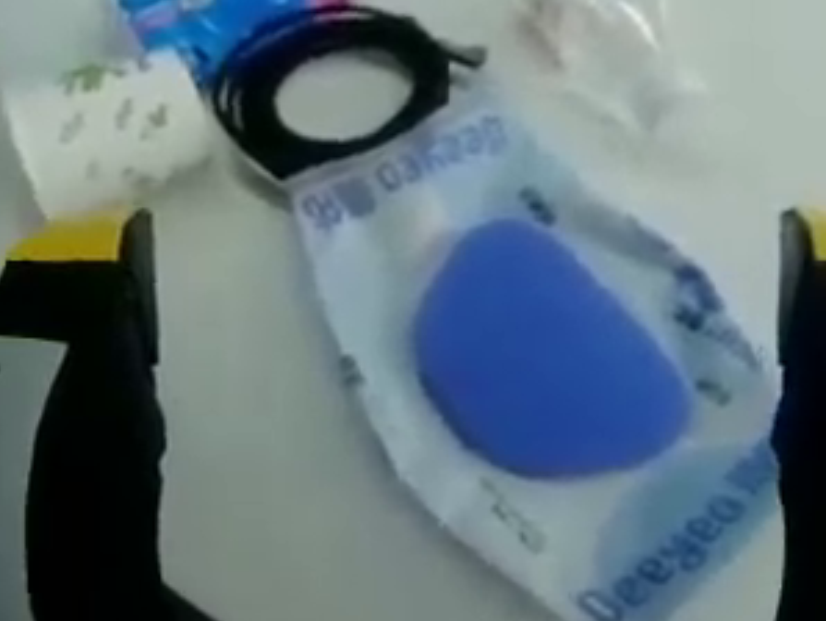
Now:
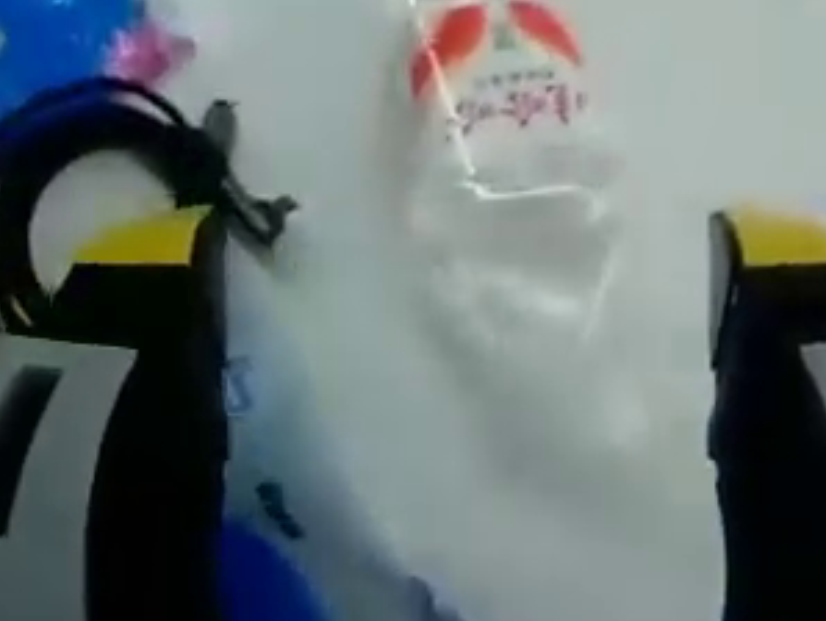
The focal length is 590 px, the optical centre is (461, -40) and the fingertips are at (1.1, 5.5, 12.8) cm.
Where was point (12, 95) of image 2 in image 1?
[234, 29]
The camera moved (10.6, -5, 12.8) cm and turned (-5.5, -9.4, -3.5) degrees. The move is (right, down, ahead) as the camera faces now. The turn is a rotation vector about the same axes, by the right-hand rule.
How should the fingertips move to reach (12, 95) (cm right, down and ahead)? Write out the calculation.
Same point in image 1: (234, 29)
Lens distortion: too large to triangulate
Depth ≈ 17.7 cm
Right of the camera ≈ -17.6 cm
Down from the camera ≈ 5.3 cm
Offset = (right, down, depth) − fingertips = (-17.6, 5.3, 17.7) − (1.1, 5.5, 12.8) = (-18.7, -0.2, 4.9) cm
Between the fingers? no
